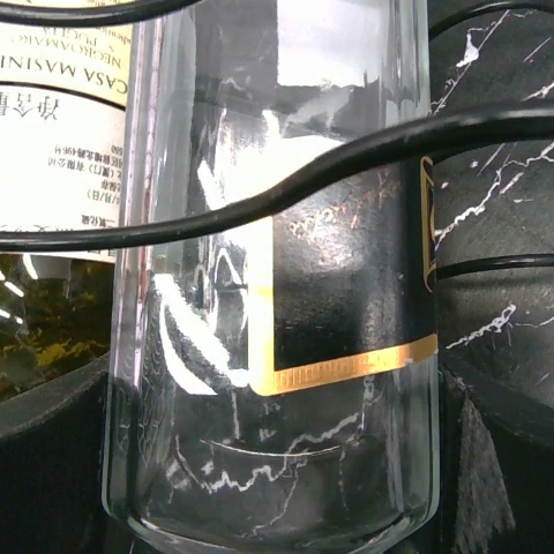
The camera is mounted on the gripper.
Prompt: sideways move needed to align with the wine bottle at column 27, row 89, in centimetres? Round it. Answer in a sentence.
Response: Seen from the wrist camera, the wine bottle at column 27, row 89 is offset from the fingertips by 7 cm left.

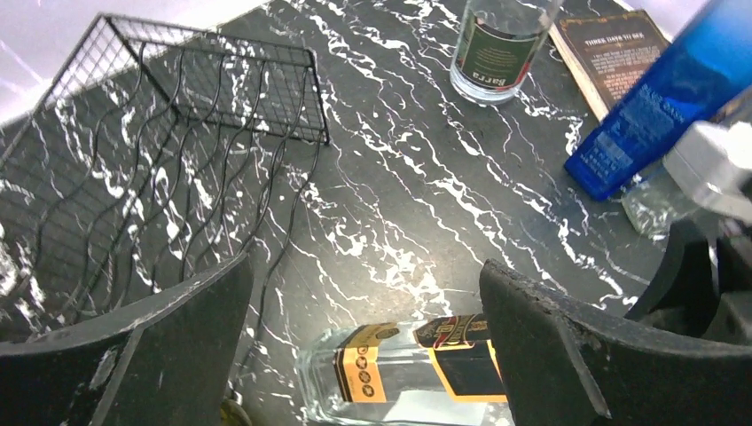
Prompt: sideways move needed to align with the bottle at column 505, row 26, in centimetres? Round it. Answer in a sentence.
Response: Seen from the wrist camera, the bottle at column 505, row 26 is offset from the fingertips by 14 cm right.

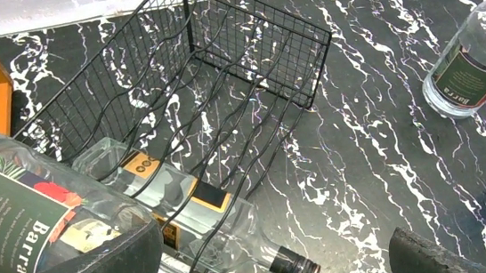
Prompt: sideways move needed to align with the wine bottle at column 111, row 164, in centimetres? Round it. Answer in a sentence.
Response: Seen from the wrist camera, the wine bottle at column 111, row 164 is offset from the fingertips by 17 cm left.

